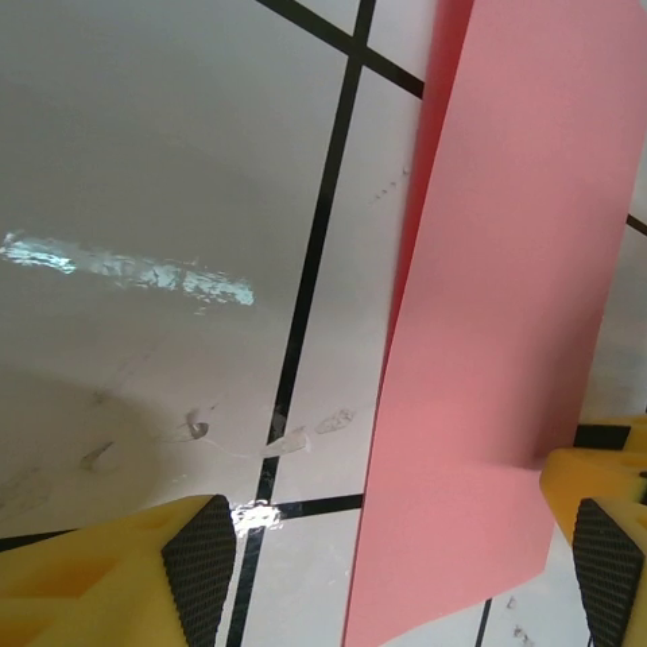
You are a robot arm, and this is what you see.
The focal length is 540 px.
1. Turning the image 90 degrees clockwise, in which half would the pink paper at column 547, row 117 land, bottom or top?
bottom
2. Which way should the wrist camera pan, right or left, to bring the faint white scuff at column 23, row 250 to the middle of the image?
left
